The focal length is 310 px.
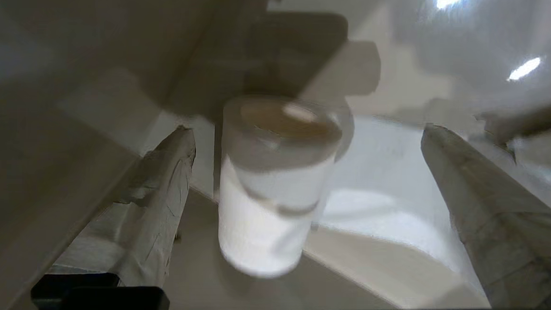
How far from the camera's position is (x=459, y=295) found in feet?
0.877

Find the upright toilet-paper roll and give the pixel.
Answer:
(271,187)

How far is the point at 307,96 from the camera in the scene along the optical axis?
17.8 centimetres

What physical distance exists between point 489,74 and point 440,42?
3.2 centimetres

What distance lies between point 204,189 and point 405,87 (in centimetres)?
15.5

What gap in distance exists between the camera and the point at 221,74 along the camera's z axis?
0.590 ft

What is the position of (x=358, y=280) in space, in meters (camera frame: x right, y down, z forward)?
(0.074, 0.111, 0.272)

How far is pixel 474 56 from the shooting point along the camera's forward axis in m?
0.151

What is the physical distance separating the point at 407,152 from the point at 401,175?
1.8cm

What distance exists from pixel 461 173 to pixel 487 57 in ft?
0.288

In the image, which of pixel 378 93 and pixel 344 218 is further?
pixel 344 218

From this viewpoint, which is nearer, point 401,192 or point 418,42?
point 418,42

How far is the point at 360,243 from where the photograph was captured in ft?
0.804

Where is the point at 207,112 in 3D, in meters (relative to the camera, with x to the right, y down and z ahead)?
(-0.044, -0.027, 0.196)

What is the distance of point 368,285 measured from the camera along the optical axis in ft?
0.899

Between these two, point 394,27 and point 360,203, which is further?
point 360,203

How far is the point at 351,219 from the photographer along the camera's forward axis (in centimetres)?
23.1

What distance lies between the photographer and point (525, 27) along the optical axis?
140 millimetres
